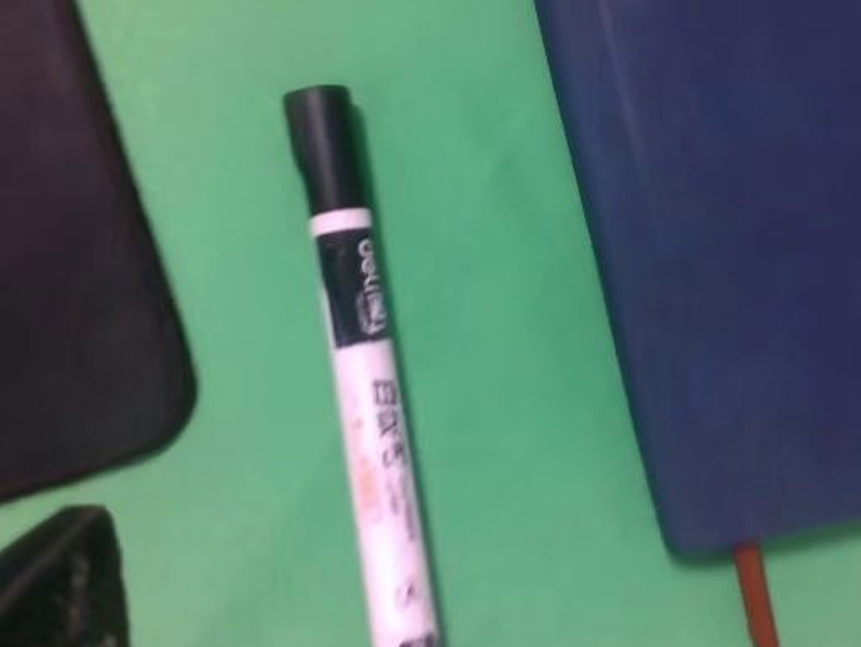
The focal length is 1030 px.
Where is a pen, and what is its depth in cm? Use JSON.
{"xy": [392, 549], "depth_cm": 24.2}
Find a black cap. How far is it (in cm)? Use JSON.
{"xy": [318, 110], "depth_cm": 25.2}
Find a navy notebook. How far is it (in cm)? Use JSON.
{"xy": [785, 44], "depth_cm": 25.6}
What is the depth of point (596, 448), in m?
0.260
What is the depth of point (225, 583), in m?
0.254
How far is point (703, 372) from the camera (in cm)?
24.8
